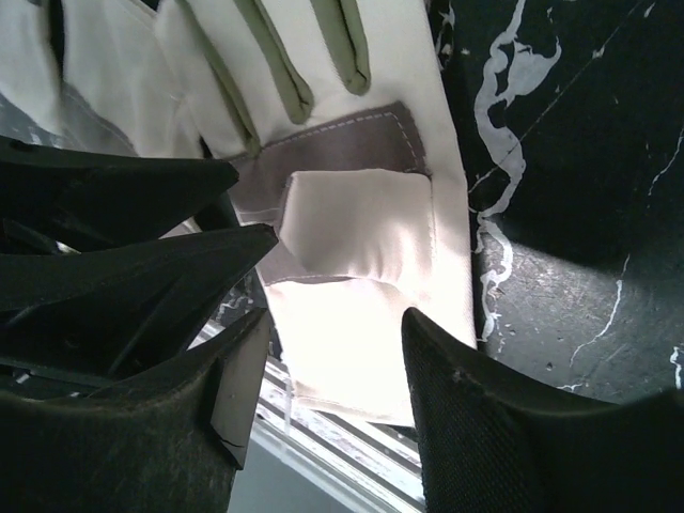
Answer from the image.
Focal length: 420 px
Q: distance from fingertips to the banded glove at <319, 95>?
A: Measured at the fingertips, my distance to the banded glove at <319, 95> is 9.7 cm.
